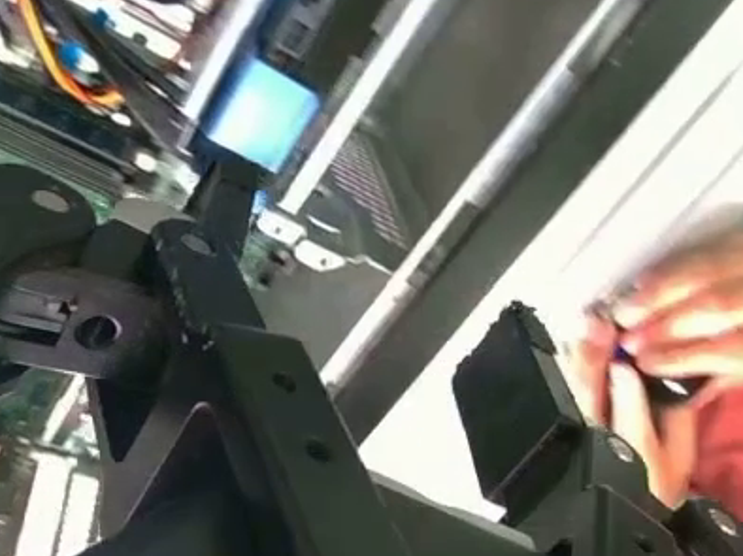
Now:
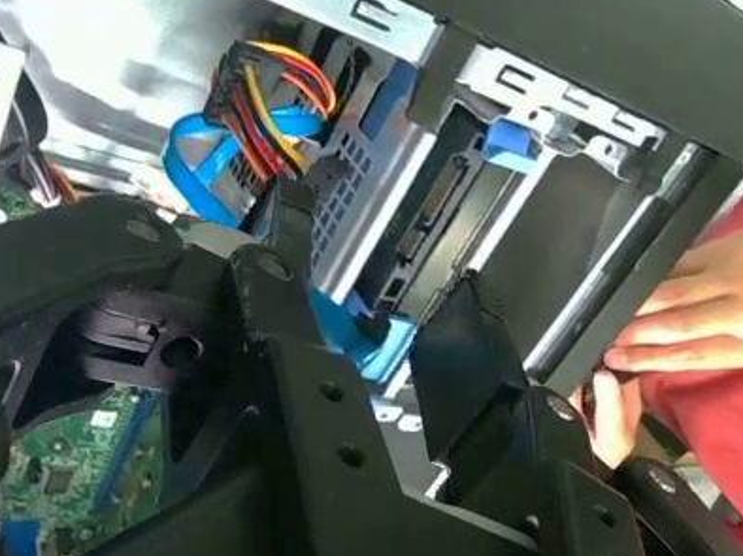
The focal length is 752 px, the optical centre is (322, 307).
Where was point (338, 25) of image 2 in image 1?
out of view
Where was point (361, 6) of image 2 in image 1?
out of view
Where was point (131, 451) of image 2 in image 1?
hidden
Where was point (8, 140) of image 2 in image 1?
out of view
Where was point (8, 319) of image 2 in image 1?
on the gripper
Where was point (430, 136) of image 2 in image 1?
out of view
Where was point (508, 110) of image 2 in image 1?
out of view
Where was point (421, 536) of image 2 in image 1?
on the gripper
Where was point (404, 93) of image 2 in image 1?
out of view
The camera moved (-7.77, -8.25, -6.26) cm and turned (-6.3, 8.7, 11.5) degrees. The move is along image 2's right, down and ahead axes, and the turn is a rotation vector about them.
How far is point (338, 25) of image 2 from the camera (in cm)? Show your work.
In image 1: out of view, so can't triangulate
Depth by eye ≈ 17.1 cm
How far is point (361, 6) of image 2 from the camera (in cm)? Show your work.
In image 1: out of view, so can't triangulate
Depth by eye ≈ 16.9 cm
